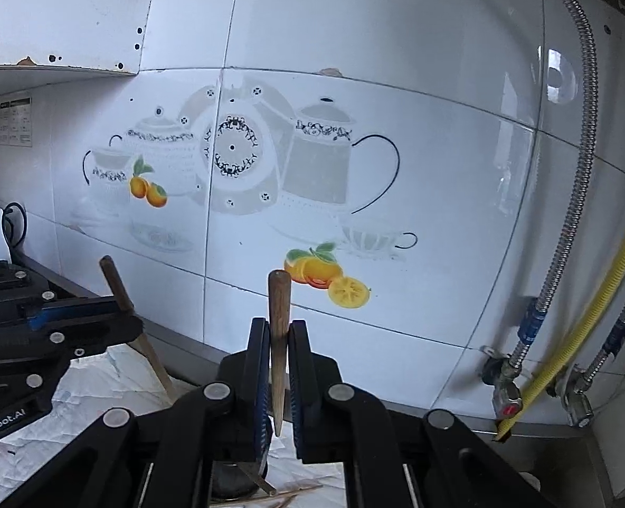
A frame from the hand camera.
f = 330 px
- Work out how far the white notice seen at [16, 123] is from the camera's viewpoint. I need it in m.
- It's about 0.392 meters away.
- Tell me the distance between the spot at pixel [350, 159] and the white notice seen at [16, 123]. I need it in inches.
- Approximately 25.0 inches.
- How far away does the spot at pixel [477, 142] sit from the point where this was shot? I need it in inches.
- About 10.6 inches.
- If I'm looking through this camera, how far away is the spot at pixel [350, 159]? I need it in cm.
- Around 30.5 centimeters.
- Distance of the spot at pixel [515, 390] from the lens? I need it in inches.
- About 11.0 inches.
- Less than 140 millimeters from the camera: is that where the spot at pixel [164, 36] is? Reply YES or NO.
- NO
